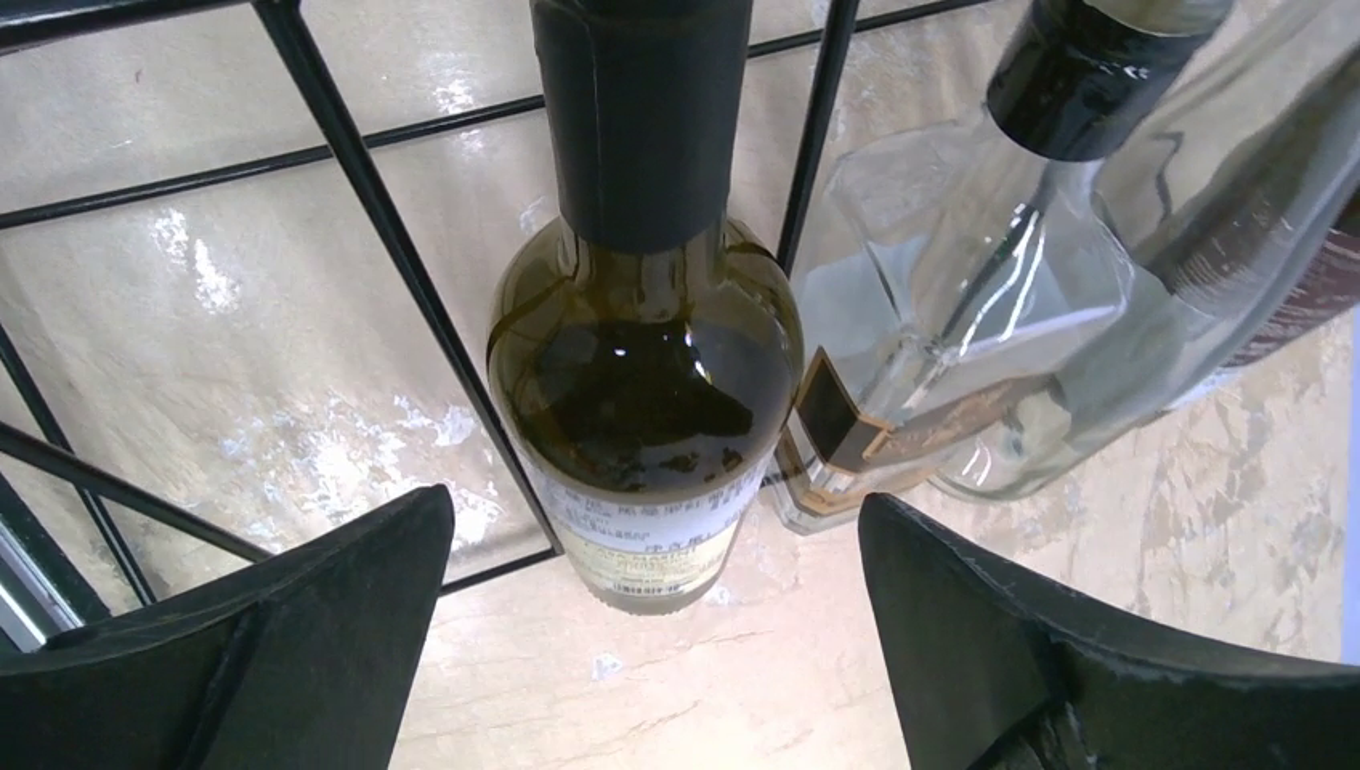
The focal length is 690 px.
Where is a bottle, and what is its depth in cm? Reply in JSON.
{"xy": [643, 345], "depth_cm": 13.0}
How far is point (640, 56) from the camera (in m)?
0.081
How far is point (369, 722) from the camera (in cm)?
10.9
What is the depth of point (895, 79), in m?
0.322
